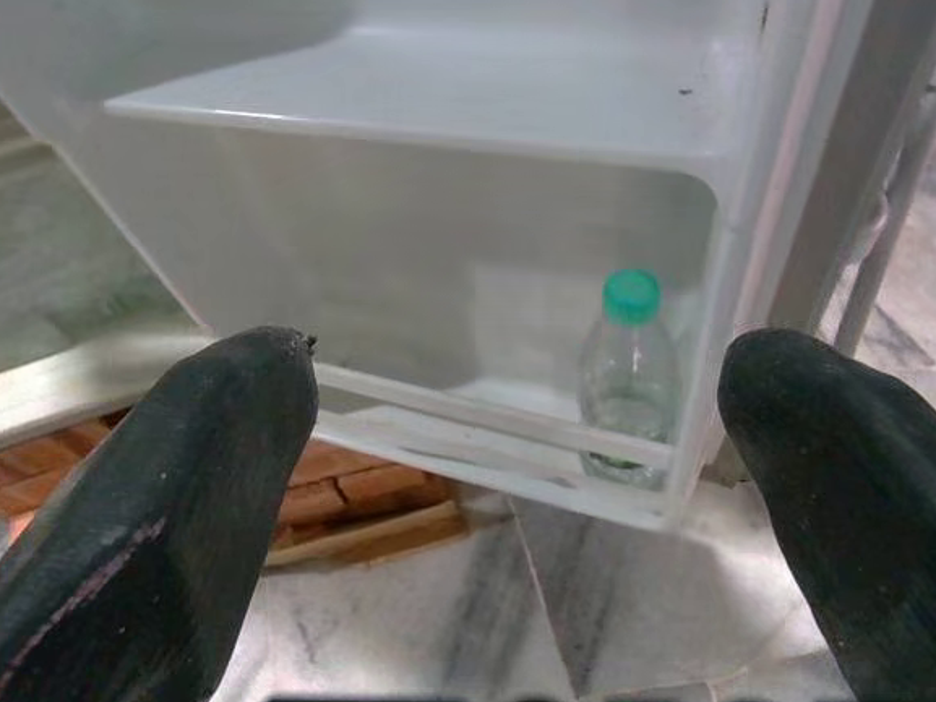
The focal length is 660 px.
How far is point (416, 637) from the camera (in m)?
0.758
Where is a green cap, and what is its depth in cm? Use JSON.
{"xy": [631, 295], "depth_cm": 37.2}
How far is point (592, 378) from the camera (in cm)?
44.6
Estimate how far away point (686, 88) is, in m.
0.269
